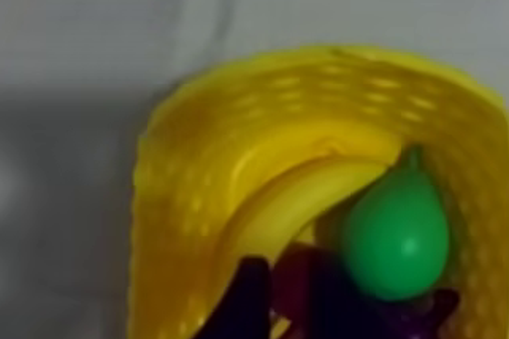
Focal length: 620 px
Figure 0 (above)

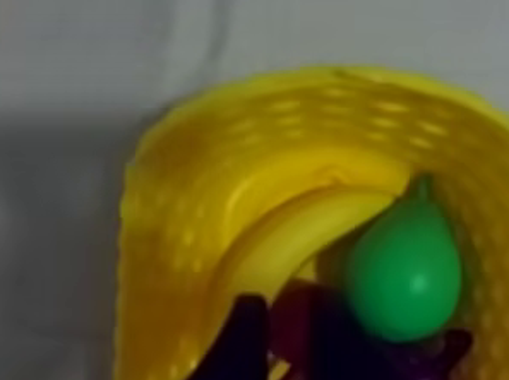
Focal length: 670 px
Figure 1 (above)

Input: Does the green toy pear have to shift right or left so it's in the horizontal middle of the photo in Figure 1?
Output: left
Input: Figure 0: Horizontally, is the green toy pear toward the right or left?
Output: right
